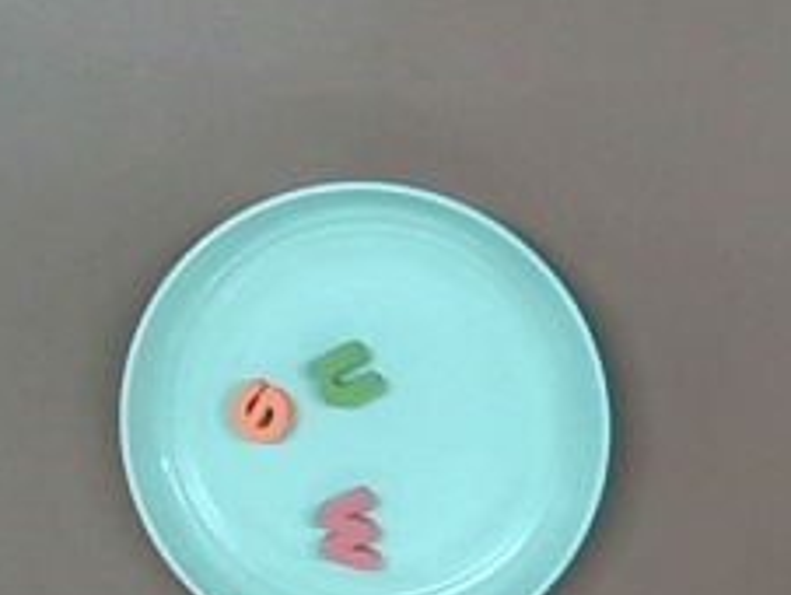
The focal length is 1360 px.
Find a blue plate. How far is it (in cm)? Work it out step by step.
Pixel: (488, 432)
Edge pixels: (120, 423), (610, 423)
Apparent size = 610 - 120 = 490 px
Real size ~ 19.8 cm
Distance from the camera = focal length * real size / apparent size = 1360 * 19.8 / 490 = 55.0 cm
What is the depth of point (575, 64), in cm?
54.8
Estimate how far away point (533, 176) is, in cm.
55.6
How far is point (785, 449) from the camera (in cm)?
57.2
